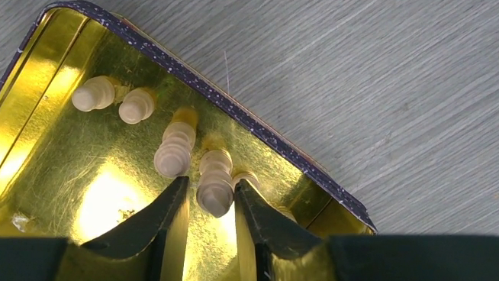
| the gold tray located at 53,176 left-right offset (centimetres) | 9 to the left |
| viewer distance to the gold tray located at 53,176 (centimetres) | 19 |
